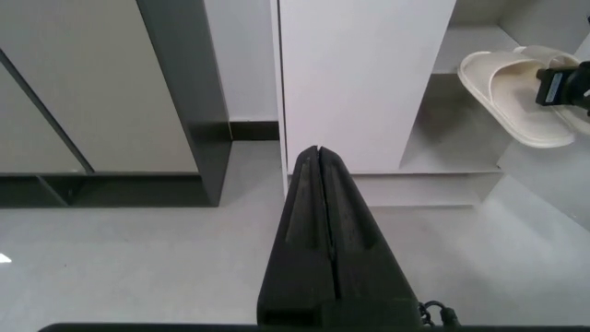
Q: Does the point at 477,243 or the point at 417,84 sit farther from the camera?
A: point at 477,243
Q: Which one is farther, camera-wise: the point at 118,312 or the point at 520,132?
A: point at 118,312
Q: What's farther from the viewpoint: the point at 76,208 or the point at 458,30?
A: point at 76,208
